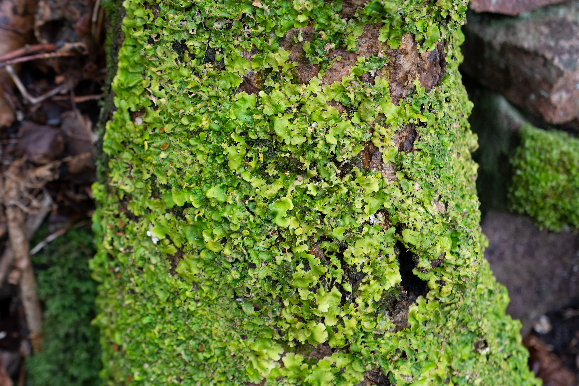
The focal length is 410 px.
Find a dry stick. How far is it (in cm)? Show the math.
Position in the image: (23, 258)
Edges: (13, 162), (37, 352)
Span in pixels = sqrt((37 - 13)^2 + (352 - 162)^2) = 192 px
Physical span ≈ 17.0 cm
Distance from the camera = focal length * physical span / span in pixels = 410 * 17.0 / 192 = 36.3 cm
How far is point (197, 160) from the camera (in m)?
0.224
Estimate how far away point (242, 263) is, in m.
0.227
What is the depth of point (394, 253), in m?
0.219
